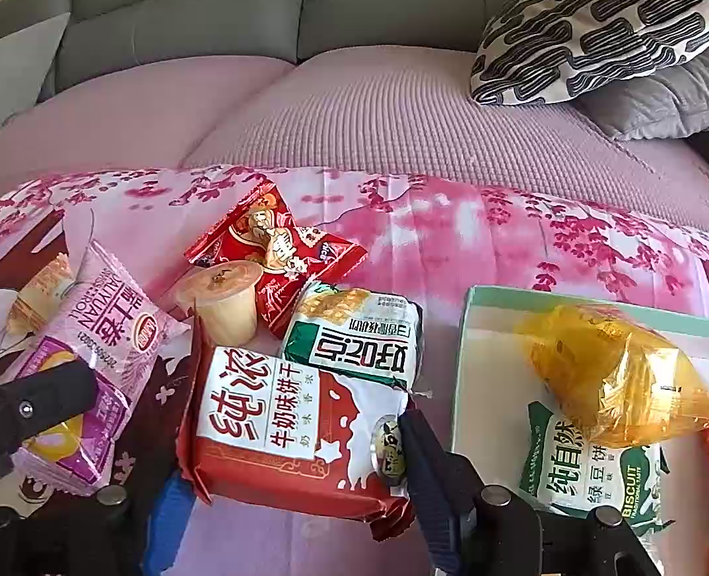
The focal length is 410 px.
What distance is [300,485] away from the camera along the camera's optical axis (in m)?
0.091

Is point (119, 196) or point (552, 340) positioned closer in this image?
point (552, 340)

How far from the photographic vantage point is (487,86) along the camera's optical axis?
0.425 m

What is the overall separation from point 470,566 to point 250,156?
0.395 m

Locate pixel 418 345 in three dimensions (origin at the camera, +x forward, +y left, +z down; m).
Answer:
(0.190, -0.031, 0.027)

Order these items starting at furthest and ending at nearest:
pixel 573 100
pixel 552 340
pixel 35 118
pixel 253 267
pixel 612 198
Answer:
1. pixel 35 118
2. pixel 573 100
3. pixel 612 198
4. pixel 253 267
5. pixel 552 340

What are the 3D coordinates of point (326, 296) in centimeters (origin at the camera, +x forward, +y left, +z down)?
(21.1, 1.4, 0.4)

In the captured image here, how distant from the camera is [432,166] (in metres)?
0.368

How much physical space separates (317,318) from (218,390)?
0.321 ft

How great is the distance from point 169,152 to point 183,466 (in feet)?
1.591

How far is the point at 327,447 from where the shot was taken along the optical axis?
0.100 metres

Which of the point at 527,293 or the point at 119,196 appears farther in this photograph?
the point at 119,196

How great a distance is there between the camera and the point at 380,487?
0.099 meters

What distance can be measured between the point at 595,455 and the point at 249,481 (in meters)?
0.137

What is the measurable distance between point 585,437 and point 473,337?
9.1 cm

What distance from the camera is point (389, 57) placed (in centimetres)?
64.8

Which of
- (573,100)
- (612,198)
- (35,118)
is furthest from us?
(35,118)

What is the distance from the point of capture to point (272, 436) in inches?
3.73

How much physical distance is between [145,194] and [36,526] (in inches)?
13.02

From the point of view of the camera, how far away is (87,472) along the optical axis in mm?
108

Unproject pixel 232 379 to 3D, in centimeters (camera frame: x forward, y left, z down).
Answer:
(10.1, 3.1, 2.4)

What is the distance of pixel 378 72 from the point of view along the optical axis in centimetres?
54.8

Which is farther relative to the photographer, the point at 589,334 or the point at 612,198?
the point at 612,198
